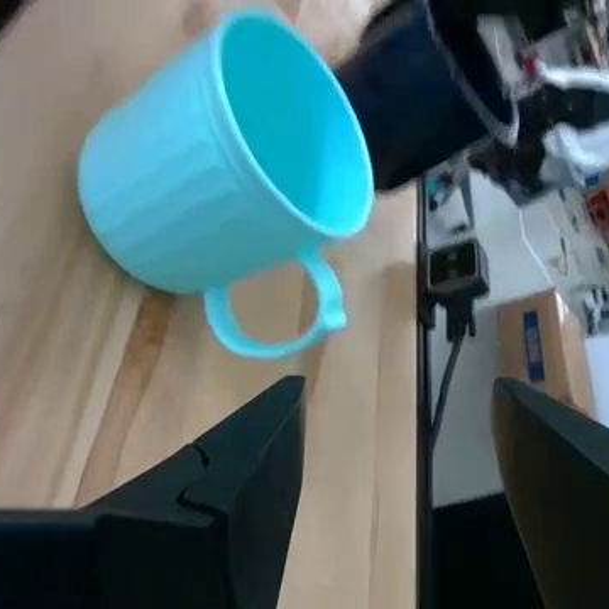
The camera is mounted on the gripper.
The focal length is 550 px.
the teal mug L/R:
left
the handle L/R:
left
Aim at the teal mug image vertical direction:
up
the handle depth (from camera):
202 mm
